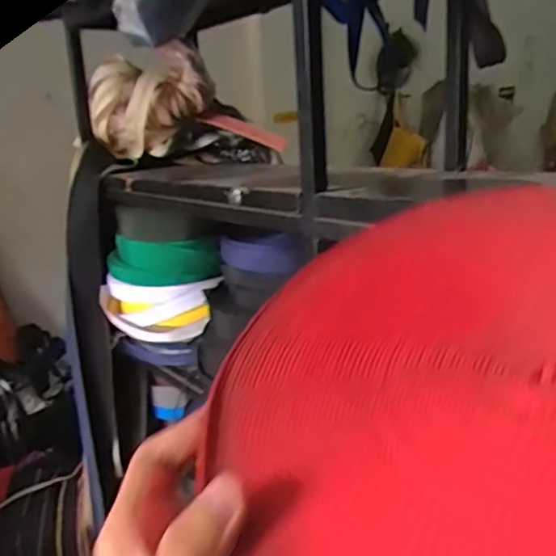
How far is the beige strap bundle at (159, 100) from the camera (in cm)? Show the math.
Endpoints: (88, 97), (214, 97)
Real size ≈ 21.5 cm
Size in pixels = 214 - 88 = 126 px
Focal length ≈ 590 px
Depth = focal length × real size / size in pixels = 590 × 21.5 / 126 = 100.7 cm
